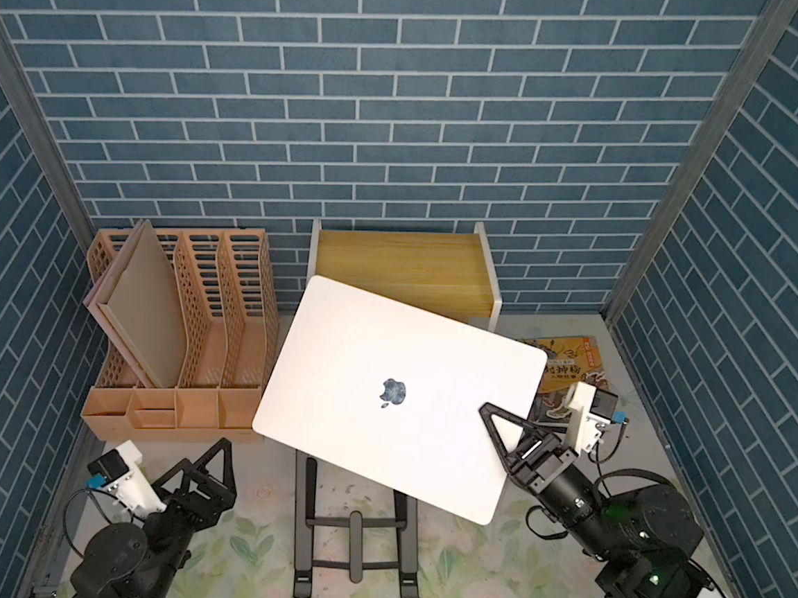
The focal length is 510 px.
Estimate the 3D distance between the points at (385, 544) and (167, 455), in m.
0.452
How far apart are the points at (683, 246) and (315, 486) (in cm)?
86.9
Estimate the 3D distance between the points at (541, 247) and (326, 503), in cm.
71.6
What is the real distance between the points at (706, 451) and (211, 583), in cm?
92.5
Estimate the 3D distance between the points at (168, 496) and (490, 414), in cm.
37.6
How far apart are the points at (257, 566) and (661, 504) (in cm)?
62.6
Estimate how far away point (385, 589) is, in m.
0.843
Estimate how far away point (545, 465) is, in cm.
53.1
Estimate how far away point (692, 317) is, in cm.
98.8
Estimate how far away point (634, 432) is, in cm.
103.5
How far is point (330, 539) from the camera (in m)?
0.885
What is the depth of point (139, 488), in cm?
58.3
